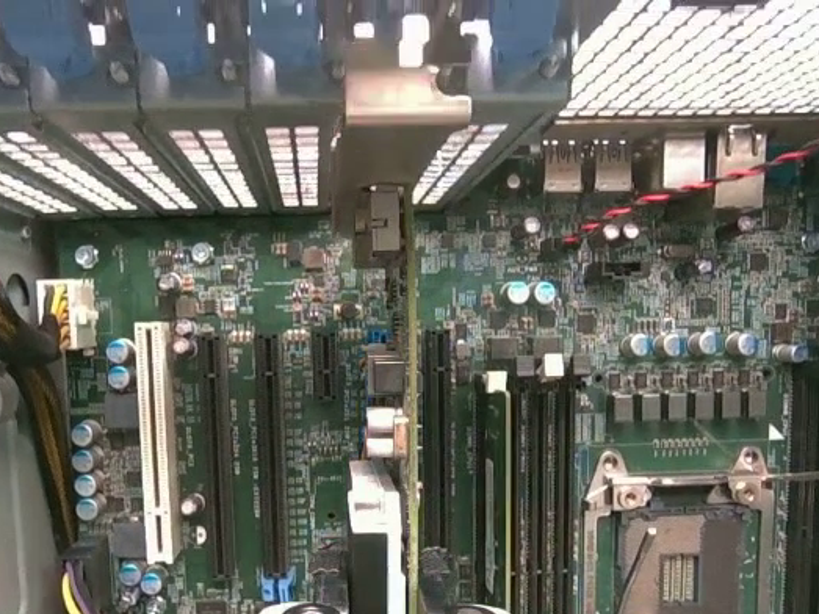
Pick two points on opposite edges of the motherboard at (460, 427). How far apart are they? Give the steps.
True size ~ 27.8 cm
Opposite edges: (72, 421), (796, 434)
Apparent size = sqrt((796 - 72)**2 + (434 - 421)**2) = 724 px
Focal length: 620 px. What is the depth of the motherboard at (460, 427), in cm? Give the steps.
Distance from the camera = focal length * true size / apparent size = 620 * 27.8 / 724 = 23.8 cm
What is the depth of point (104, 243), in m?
0.223
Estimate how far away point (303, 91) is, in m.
0.117
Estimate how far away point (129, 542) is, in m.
0.228
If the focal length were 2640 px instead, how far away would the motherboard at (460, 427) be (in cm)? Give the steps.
Distance from the camera = focal length * true size / apparent size = 2640 * 27.8 / 724 = 101.4 cm
